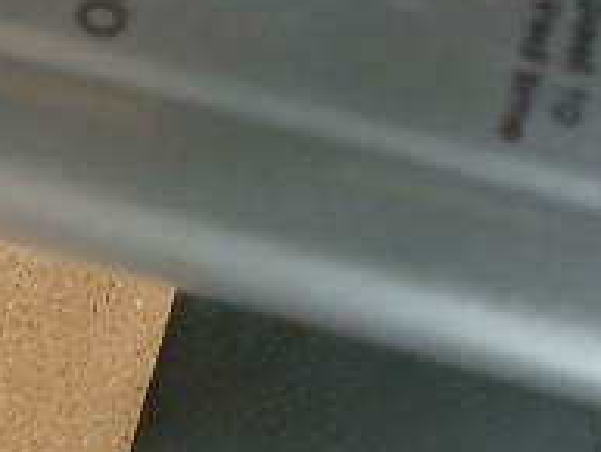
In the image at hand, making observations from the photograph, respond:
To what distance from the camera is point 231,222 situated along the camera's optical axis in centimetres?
5.2

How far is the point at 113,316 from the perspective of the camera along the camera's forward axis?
375mm

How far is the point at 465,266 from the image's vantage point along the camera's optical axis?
1.98 inches

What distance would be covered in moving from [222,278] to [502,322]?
16mm

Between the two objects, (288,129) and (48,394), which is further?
(48,394)

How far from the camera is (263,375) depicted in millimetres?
426

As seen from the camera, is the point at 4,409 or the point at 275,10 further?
the point at 4,409

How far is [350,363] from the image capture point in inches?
16.41

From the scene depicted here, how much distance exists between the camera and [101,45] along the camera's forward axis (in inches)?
2.09

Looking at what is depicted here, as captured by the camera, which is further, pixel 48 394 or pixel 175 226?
pixel 48 394

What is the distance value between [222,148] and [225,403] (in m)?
0.388

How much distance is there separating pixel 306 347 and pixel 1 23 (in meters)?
0.375

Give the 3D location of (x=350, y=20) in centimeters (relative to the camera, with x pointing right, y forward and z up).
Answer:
(0.3, 5.2, 1.1)

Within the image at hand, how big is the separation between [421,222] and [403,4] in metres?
0.012

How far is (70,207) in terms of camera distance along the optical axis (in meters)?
0.053

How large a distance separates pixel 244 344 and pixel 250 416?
32mm

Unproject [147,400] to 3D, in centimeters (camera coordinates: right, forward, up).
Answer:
(-6.9, 44.0, -7.9)

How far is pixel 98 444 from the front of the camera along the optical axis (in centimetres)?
39.8

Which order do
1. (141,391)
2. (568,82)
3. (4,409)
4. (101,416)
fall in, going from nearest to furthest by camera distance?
(568,82)
(4,409)
(101,416)
(141,391)

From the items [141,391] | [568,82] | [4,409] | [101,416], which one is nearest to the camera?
[568,82]

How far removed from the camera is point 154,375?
1.443 ft

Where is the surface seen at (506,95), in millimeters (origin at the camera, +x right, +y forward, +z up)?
(11, 51, 7)
